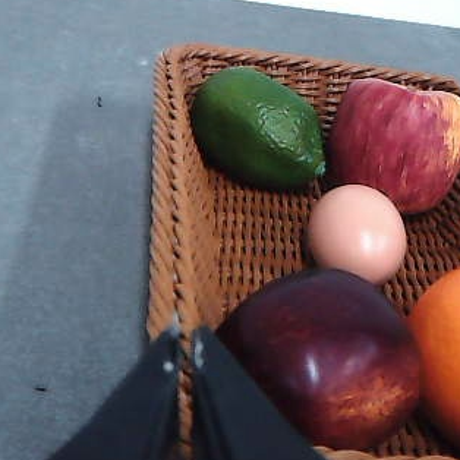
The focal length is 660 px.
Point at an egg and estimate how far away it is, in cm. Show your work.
Pixel: (356, 230)
Endpoints: (309, 216), (406, 246)
Span in the image = √((406 - 309)² + (246 - 216)²) = 102 px
Physical span ≈ 4.4 cm
Distance from the camera = focal length · physical span / span in the image = 660 · 4.4 / 102 = 28.5 cm
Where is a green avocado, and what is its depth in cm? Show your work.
Pixel: (260, 125)
Endpoints: (195, 95), (326, 171)
Span in the image = √((326 - 195)² + (171 - 95)²) = 151 px
Physical span ≈ 8.3 cm
Distance from the camera = focal length · physical span / span in the image = 660 · 8.3 / 151 = 36.3 cm
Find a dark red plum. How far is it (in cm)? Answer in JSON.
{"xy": [330, 353], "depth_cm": 20.0}
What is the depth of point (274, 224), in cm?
35.1
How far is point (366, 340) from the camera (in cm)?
20.6
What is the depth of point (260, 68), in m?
0.409
